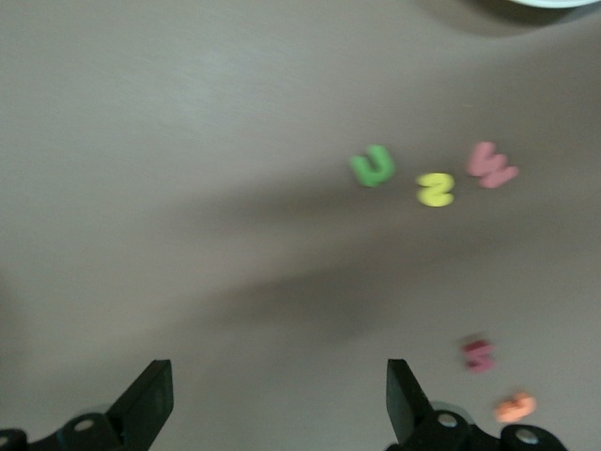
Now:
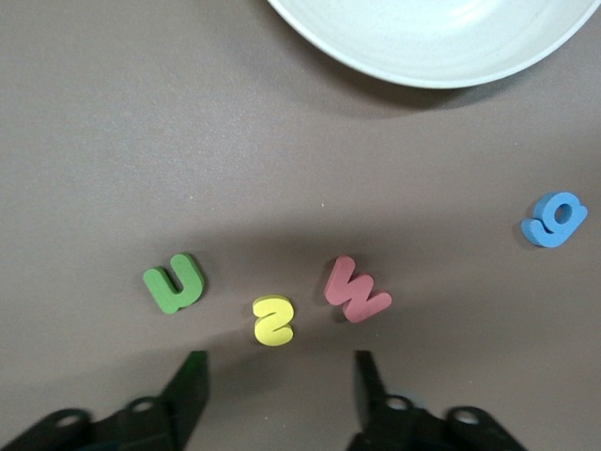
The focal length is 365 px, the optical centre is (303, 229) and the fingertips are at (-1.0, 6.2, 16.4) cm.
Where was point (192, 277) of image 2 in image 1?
[387, 161]
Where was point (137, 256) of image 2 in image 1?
[348, 148]
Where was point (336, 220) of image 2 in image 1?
[479, 115]
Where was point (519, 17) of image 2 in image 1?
out of view
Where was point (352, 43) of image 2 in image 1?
out of view
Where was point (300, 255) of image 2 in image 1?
[455, 142]
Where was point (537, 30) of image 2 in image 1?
out of view
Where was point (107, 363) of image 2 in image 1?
[328, 221]
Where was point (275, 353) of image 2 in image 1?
[439, 212]
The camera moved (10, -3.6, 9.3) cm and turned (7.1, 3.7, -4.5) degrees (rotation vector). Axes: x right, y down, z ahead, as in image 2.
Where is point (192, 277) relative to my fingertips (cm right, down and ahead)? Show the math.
Same point in image 1: (387, 161)
Lens distortion: small
With the camera's turn undone = (387, 161) rotated by (-7.1, -3.7, 4.5) degrees = (365, 213)
Shift in x = 365 - 192 = 173 px
Pixels from centre = 365 - 303 = 62 px
Depth = (focal length · move right - pixels from centre · move ahead) / shift = (365 · 10 - 62 · 9.3) / 173 = (3650 - 576.6) / 173 = 3073.4 / 173 = 17.8 cm
Right of the camera = (x - centre x) · depth / focal length = (192 - 303) · 17.8 / 365 = -5.4 cm
Down from the camera = (y - centre y) · depth / focal length = (277 - 229) · 17.8 / 365 = 2.3 cm
From the fingertips = (right, down, depth) - fingertips = (-5.4, 2.3, 17.8) - (-1.0, 6.2, 16.4) = (-4.4, -3.9, 1.4) cm
Is that point where the fingertips would close? no
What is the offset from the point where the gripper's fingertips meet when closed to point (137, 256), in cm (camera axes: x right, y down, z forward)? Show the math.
Same point in image 1: (348, 148)
Lens distortion: small
With the camera's turn undone = (348, 148) rotated by (-7.1, -3.7, 4.5) degrees = (328, 197)
Shift in x = 328 - 137 = 191 px
Pixels from centre = 328 - 303 = 25 px
Depth = (focal length · move right - pixels from centre · move ahead) / shift = (365 · 10 - 25 · 9.3) / 191 = (3650 - 232.5) / 191 = 3417.5 / 191 = 17.9 cm
Right of the camera = (x - centre x) · depth / focal length = (137 - 303) · 17.9 / 365 = -8.1 cm
Down from the camera = (y - centre y) · depth / focal length = (256 - 229) · 17.9 / 365 = 1.3 cm
From the fingertips = (right, down, depth) - fingertips = (-8.1, 1.3, 17.9) - (-1.0, 6.2, 16.4) = (-7.1, -4.9, 1.5) cm
Is that point where the fingertips would close? no
